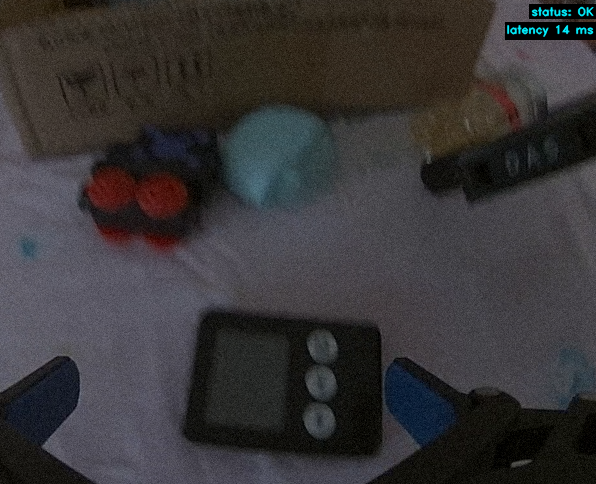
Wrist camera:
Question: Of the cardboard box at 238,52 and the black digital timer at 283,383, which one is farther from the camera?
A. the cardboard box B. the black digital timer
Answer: A

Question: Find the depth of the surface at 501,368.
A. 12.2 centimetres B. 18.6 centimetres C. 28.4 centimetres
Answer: B

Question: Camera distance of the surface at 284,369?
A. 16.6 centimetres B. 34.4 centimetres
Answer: A

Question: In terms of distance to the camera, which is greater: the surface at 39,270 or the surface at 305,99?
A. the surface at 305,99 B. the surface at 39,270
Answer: A

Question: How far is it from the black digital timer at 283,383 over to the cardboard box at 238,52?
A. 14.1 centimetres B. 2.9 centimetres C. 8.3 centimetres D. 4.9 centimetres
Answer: A

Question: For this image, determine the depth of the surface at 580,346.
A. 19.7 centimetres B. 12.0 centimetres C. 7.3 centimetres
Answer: A

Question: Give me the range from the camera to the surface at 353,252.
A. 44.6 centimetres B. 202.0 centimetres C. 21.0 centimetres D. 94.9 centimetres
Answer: C

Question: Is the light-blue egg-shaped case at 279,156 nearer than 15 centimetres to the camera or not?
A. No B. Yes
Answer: A

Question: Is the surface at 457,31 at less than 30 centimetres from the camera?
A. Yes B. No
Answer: A

